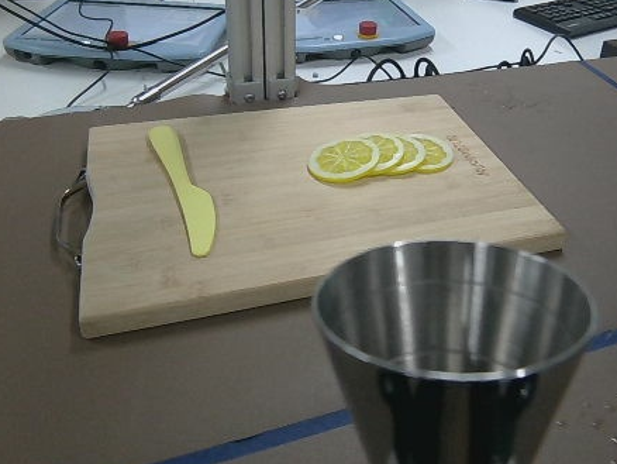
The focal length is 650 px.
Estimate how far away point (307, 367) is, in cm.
37.9
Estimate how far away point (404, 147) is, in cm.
55.2
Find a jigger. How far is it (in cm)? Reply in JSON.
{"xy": [457, 339], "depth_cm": 15.8}
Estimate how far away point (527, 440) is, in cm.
12.0
